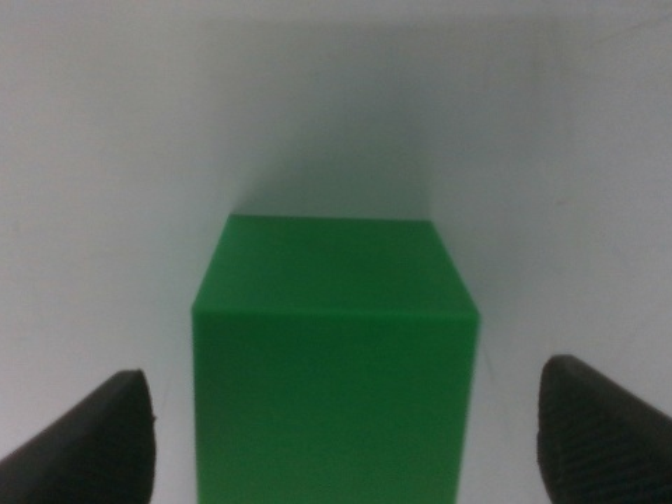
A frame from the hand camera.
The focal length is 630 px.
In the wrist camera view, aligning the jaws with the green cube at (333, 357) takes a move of 0.3 centimeters left and 1.5 centimeters up.
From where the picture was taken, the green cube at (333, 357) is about 11.2 centimeters away.
